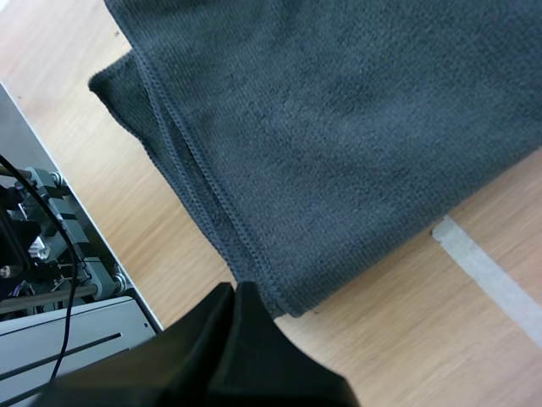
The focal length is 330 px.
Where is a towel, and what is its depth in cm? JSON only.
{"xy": [339, 127], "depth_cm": 14.5}
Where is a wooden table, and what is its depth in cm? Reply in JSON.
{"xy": [398, 338], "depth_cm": 14.9}
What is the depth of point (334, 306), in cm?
15.9
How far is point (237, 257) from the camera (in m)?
0.152
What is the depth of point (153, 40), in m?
0.156
